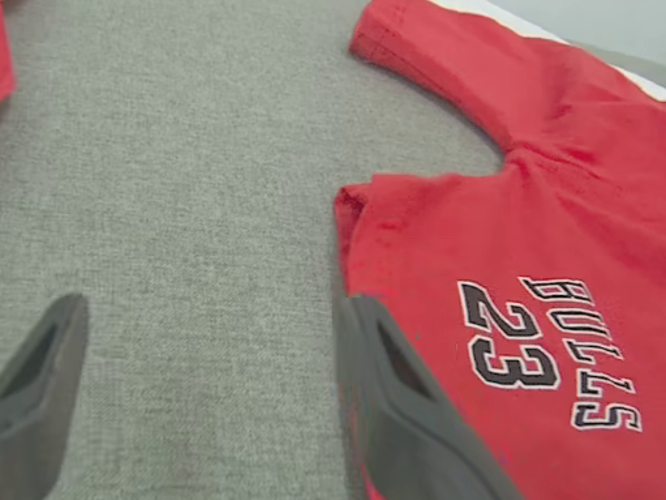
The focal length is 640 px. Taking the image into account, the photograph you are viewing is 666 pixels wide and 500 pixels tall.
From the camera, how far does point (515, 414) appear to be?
0.647 feet

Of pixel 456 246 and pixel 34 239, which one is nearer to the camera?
pixel 34 239

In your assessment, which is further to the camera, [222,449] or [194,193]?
[194,193]

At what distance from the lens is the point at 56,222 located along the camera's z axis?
177 millimetres

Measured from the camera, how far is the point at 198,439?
15.7cm

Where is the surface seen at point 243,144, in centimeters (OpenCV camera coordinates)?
(-3.3, -3.9, 23.2)

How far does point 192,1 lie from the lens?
0.301 metres

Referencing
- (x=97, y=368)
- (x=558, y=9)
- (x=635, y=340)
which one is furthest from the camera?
(x=558, y=9)

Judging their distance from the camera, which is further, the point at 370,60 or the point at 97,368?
the point at 370,60

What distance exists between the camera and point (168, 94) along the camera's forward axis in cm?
23.7

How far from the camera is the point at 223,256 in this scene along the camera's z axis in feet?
0.635

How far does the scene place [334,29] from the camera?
0.332 meters

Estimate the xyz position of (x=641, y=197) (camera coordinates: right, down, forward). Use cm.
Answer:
(12.7, -2.2, 29.8)

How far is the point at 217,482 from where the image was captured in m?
0.153

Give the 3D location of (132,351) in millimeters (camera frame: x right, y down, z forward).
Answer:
(-53, 27, 162)

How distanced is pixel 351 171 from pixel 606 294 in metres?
0.099

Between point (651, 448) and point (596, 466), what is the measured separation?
2.4 cm

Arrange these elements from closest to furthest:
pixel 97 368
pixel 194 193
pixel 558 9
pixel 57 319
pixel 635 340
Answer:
1. pixel 57 319
2. pixel 97 368
3. pixel 194 193
4. pixel 635 340
5. pixel 558 9

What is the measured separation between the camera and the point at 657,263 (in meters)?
0.267

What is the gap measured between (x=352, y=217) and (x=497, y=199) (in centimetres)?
6.2

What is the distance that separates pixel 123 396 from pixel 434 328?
0.094 m

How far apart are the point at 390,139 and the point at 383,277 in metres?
0.085

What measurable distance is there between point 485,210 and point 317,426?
0.367 feet
